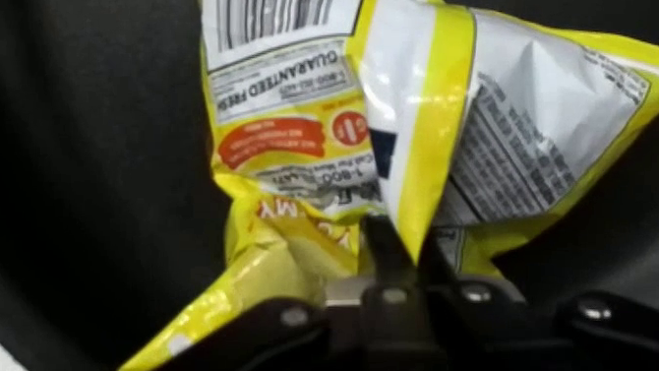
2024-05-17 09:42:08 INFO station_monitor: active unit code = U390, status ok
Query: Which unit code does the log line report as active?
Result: The active unit code in the log is U390.
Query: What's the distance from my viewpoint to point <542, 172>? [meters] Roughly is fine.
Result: 0.17 meters.
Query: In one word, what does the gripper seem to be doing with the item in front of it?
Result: Grasping
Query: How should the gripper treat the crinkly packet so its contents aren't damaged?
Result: Grip it lightly, without crushing it.
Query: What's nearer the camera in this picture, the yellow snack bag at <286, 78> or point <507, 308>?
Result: Point <507, 308>.
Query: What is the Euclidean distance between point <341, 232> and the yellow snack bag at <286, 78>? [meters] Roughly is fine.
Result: 0.04 meters.
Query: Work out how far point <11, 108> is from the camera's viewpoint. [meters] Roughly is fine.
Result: 0.19 meters.
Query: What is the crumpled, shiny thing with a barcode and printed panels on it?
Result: It is a yellow and white snack bag.
